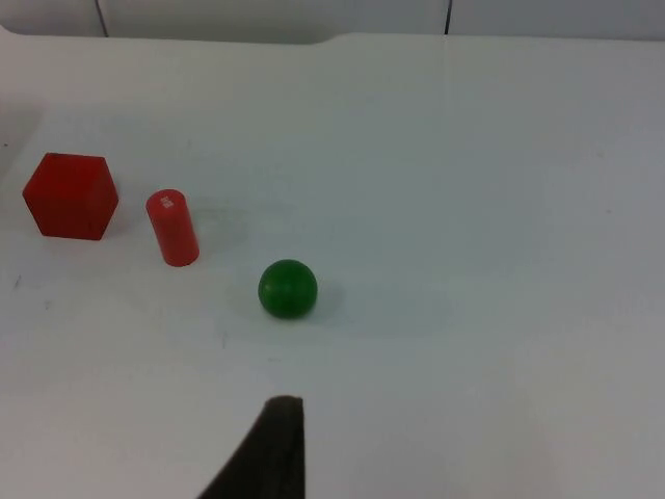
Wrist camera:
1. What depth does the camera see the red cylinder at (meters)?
Along the camera's viewing axis, the red cylinder is 0.471m out.
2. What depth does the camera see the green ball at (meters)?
Along the camera's viewing axis, the green ball is 0.447m out.
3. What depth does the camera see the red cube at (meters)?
Along the camera's viewing axis, the red cube is 0.488m out.
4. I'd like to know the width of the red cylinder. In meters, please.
Width-wise, the red cylinder comes in at 0.028m.
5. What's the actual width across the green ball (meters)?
Side to side, the width of the green ball is about 0.043m.
